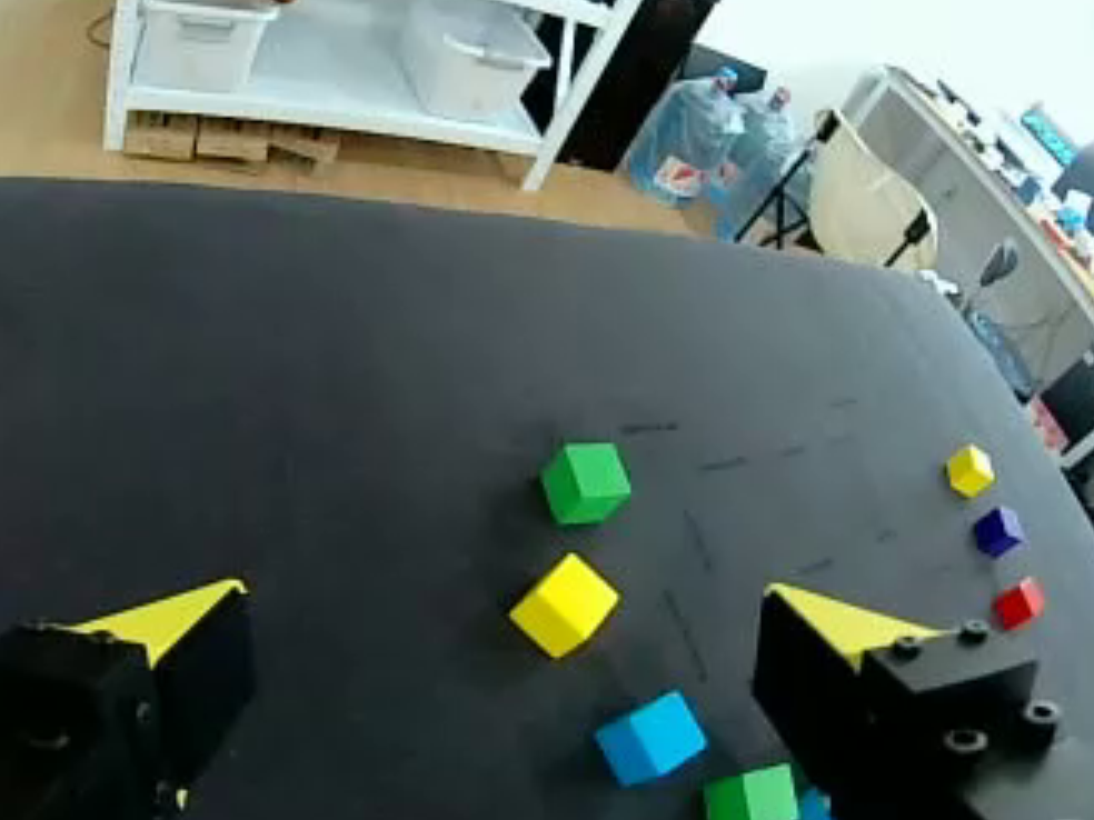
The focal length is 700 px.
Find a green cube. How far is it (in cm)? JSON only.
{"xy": [585, 481], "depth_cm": 33.0}
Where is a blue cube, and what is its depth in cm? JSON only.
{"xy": [658, 738], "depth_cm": 25.1}
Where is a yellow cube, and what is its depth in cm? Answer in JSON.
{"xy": [572, 598], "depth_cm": 28.2}
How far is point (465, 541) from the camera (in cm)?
31.4
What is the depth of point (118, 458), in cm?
26.7
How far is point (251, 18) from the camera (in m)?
1.274
